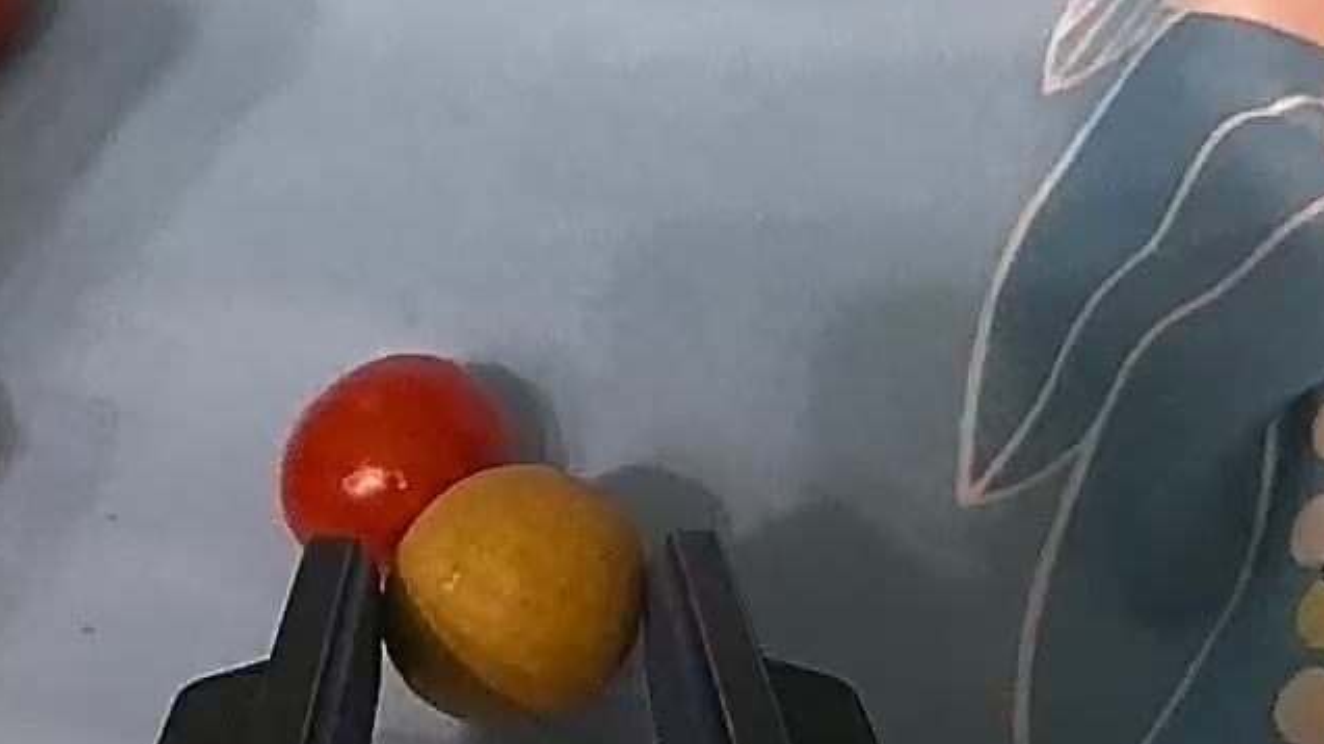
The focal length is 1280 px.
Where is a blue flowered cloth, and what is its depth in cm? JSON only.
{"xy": [730, 65], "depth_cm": 18.4}
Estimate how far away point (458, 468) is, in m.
0.139
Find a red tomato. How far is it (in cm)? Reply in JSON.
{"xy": [391, 449], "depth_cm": 13.9}
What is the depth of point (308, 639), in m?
0.099
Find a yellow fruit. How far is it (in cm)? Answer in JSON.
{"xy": [522, 589], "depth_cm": 11.3}
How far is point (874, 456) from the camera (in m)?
0.154
